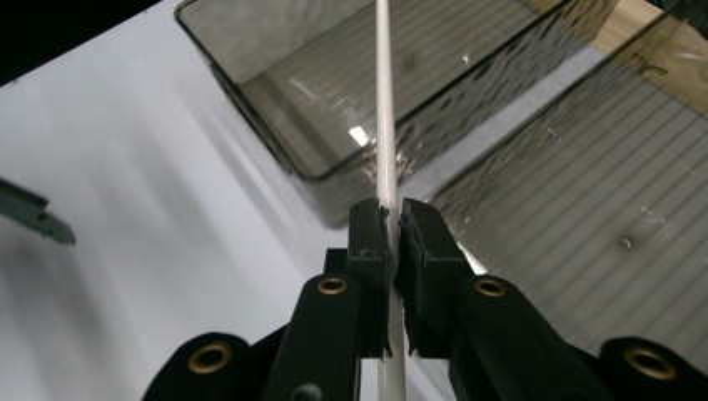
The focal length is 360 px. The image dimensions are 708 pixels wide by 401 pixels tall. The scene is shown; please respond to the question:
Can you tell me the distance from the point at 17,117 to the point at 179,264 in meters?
0.213

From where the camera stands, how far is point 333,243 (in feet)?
0.764

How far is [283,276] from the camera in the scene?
228 mm

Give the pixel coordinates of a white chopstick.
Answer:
(384, 101)

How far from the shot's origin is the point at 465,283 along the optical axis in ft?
0.222

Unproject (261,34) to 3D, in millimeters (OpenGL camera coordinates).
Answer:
(-69, 125, -271)

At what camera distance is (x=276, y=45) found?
0.287 m

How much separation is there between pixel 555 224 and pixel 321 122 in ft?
0.563

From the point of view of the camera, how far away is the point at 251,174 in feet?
0.855

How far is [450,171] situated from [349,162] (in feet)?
0.338

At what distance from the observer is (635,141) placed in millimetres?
239

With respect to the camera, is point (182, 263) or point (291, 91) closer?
point (182, 263)

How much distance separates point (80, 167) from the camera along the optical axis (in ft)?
0.914

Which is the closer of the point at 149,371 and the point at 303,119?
the point at 149,371

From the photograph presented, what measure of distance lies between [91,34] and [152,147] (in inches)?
6.50

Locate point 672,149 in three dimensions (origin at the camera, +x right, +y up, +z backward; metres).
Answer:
(0.208, 0.033, -0.235)

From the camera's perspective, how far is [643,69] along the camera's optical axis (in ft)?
0.850

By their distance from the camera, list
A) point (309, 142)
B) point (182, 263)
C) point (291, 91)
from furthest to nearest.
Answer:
1. point (291, 91)
2. point (309, 142)
3. point (182, 263)
